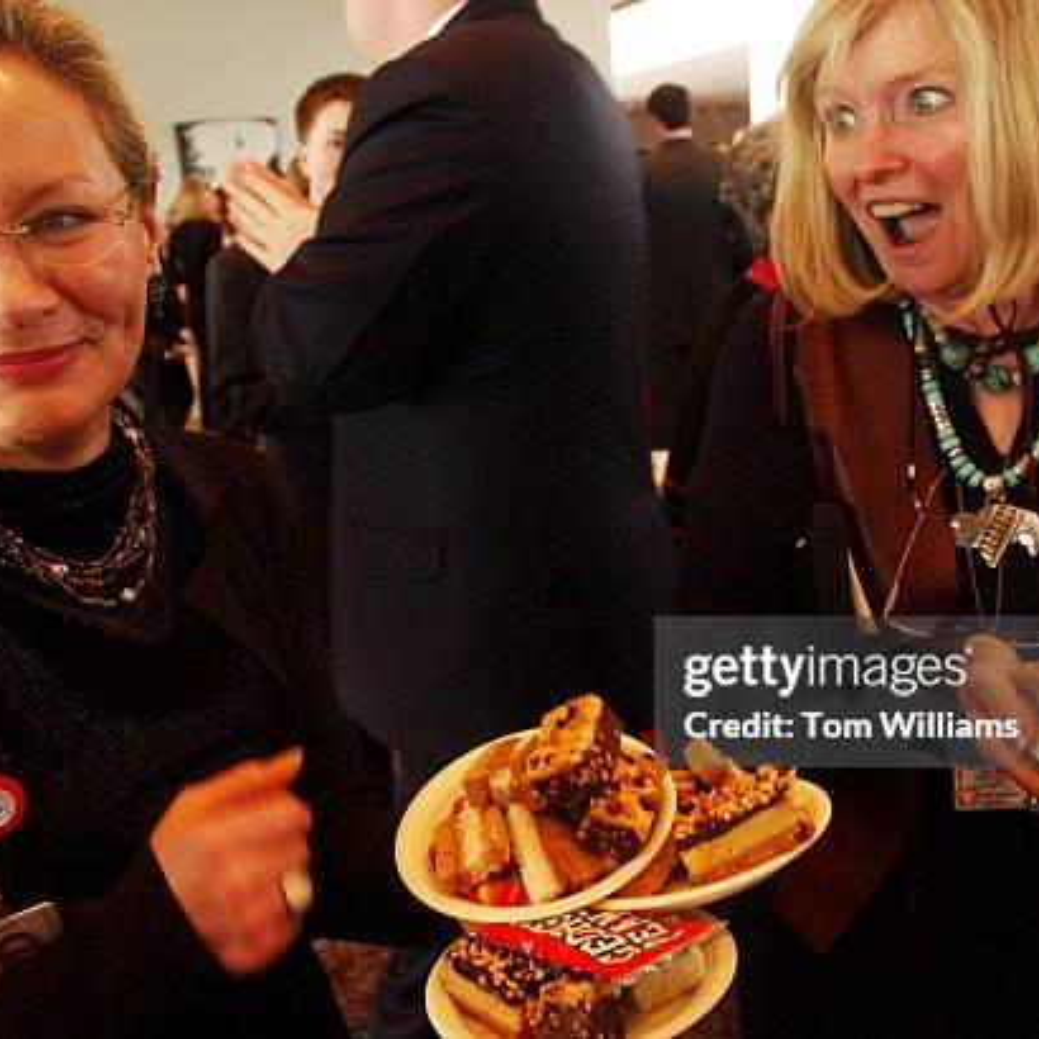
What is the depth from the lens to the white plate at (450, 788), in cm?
84.0
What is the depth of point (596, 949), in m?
0.791
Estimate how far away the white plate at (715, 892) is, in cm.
80.6
